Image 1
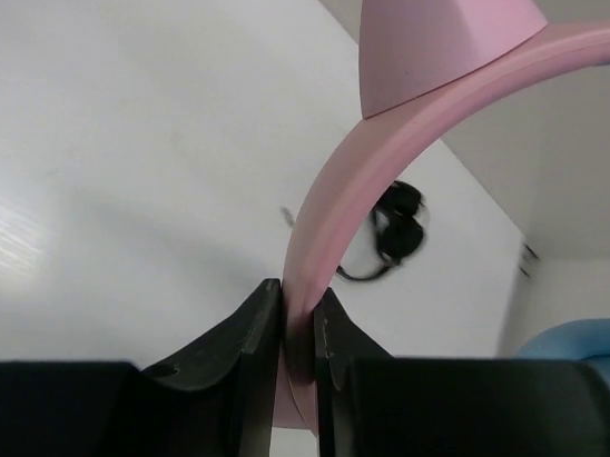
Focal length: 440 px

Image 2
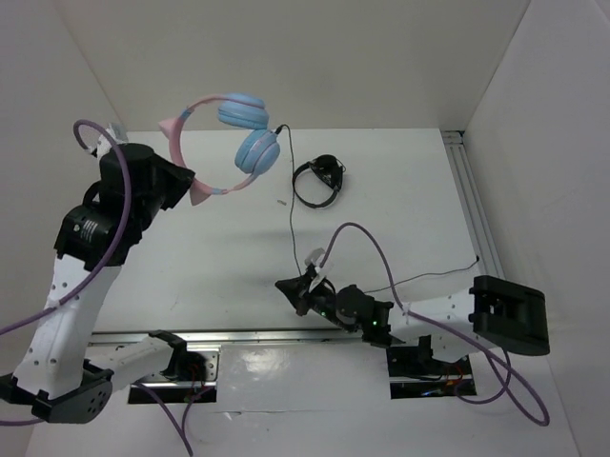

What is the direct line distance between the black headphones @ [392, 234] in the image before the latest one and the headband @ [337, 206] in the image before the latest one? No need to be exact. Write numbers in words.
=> Five hundred fifty-four millimetres
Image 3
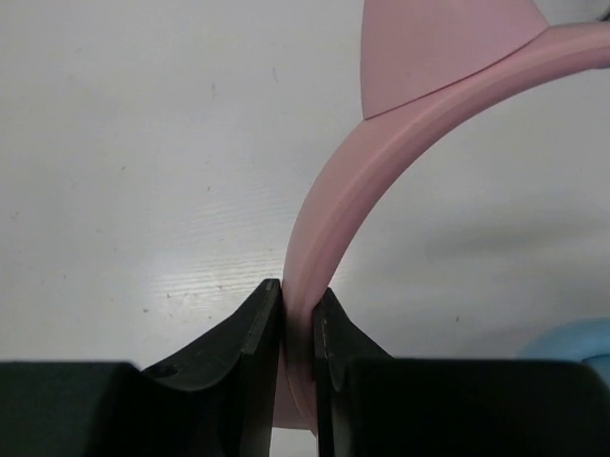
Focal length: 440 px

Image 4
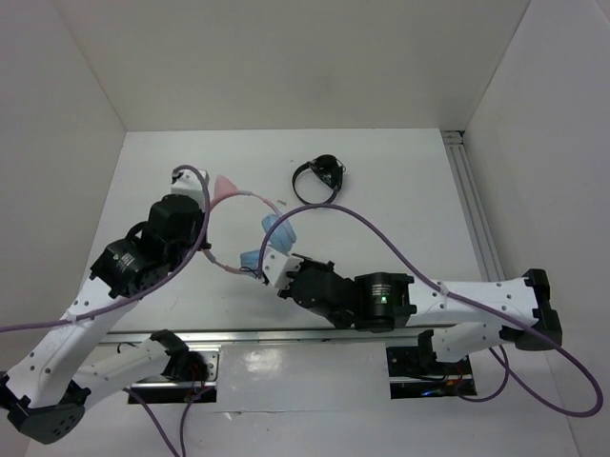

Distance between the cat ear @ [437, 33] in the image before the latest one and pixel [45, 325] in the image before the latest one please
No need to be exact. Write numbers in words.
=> Four hundred forty-four millimetres
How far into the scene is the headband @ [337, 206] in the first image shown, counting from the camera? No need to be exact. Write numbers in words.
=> One hundred twelve millimetres
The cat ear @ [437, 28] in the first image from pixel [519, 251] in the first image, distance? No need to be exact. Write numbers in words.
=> Nine hundred thirty-nine millimetres
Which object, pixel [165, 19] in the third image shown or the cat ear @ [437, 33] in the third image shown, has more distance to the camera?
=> Pixel [165, 19] in the third image shown
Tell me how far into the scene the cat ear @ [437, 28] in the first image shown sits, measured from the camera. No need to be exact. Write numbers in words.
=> One hundred nine millimetres
